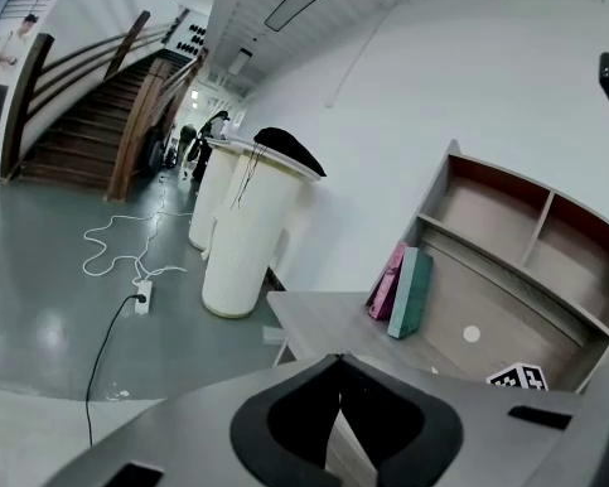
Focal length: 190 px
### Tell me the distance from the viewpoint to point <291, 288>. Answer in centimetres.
Point <291, 288> sits about 114 centimetres away.

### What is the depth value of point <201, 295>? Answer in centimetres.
94 centimetres.

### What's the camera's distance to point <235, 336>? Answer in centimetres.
I'd say 78 centimetres.

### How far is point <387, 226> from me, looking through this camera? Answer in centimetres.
I'd estimate 71 centimetres.

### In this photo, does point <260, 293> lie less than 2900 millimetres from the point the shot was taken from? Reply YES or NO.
YES

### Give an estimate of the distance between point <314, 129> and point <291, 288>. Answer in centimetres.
~112 centimetres

